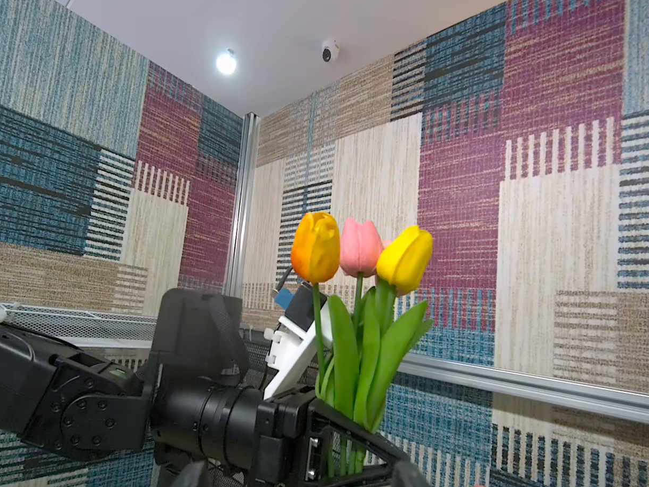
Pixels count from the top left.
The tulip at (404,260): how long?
43 mm.

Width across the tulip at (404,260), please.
31 mm.

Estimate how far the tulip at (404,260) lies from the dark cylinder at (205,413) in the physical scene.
184 mm.

